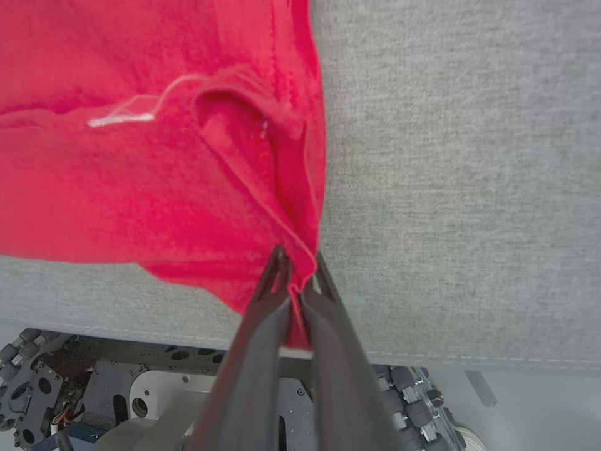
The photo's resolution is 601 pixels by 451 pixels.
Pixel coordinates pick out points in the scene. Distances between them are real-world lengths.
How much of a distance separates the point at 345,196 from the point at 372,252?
2.4cm

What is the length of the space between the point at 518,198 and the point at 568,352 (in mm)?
68

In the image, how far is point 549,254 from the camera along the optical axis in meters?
0.110

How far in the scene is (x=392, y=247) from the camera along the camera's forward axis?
117 mm

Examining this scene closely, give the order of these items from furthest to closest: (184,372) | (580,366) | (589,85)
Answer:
(184,372) → (580,366) → (589,85)

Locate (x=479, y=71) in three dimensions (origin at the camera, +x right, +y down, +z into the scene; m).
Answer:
(0.056, -0.048, 0.098)

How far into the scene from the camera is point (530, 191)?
0.103 metres

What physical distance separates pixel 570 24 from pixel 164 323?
0.195 metres

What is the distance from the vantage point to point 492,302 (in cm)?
11.9

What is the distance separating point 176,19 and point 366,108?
0.068m

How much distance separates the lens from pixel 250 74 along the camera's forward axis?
9.7cm

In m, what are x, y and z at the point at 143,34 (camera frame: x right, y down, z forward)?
(-0.052, -0.064, 0.098)

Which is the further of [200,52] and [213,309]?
[213,309]

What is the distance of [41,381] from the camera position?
0.362 meters

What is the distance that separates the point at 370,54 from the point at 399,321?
0.327 feet

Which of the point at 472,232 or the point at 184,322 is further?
the point at 184,322

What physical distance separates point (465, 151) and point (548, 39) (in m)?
0.039

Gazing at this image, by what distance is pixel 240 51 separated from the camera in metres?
0.095

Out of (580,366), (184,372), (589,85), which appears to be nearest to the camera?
(589,85)

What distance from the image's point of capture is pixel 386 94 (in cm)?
10.4

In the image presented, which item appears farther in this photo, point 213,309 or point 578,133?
point 213,309

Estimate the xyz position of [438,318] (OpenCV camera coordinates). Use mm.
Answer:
(55, 37, 125)

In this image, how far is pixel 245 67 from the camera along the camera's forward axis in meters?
0.096
